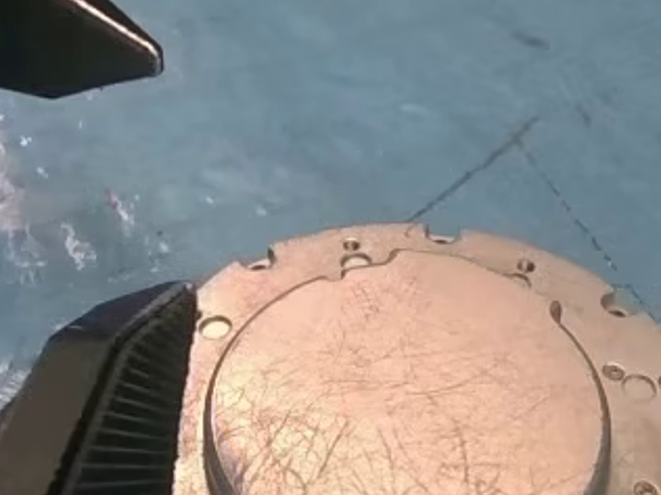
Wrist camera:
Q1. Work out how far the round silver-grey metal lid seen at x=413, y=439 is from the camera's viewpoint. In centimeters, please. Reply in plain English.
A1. The distance from the camera to the round silver-grey metal lid seen at x=413, y=439 is 10 cm.

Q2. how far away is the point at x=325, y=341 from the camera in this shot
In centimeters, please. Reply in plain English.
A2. The estimated depth of the point at x=325, y=341 from the camera is 12 cm.

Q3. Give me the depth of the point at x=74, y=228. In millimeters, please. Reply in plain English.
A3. Relative to the camera, the point at x=74, y=228 sits at a depth of 212 mm.

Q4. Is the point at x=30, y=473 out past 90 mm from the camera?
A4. No

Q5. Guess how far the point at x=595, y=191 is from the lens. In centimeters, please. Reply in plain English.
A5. The point at x=595, y=191 appears at a camera distance of 22 cm.

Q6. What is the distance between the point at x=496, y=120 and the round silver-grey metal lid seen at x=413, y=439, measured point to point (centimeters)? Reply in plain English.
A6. From the point at x=496, y=120 to the round silver-grey metal lid seen at x=413, y=439 it is 16 cm.

